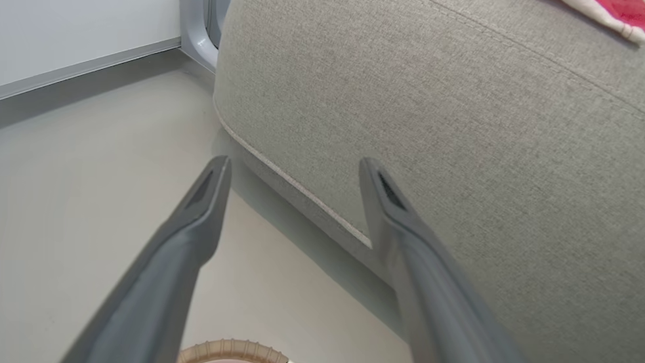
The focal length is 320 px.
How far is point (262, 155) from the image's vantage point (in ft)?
1.175

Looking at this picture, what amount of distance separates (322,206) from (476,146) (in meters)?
0.165

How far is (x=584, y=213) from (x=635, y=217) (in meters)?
0.025

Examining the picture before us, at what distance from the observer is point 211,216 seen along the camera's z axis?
8.0 centimetres

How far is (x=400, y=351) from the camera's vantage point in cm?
39.9

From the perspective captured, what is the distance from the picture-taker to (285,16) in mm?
259

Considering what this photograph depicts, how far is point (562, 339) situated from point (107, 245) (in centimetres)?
44.5

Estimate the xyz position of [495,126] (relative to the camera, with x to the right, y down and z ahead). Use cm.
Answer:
(11.3, -3.7, 21.8)

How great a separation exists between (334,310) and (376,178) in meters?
0.343

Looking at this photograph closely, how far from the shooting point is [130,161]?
432 mm

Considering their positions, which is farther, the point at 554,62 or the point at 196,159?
the point at 196,159

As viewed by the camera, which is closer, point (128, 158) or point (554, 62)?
point (554, 62)

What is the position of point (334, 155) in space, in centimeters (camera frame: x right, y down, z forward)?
(1.2, -2.4, 29.4)

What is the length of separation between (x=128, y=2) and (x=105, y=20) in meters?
0.044

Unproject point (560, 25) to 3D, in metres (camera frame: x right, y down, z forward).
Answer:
(0.159, -0.104, 0.216)

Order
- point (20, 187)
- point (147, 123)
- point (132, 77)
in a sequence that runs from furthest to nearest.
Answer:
point (132, 77)
point (147, 123)
point (20, 187)

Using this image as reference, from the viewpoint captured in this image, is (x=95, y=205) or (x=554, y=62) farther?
(x=95, y=205)

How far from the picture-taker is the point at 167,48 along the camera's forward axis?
52.4 centimetres

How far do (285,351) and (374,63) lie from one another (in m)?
0.306

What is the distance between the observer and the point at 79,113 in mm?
453

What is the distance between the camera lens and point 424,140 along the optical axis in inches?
9.56

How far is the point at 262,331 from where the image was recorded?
0.362 metres

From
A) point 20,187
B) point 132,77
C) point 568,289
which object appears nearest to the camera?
point 568,289
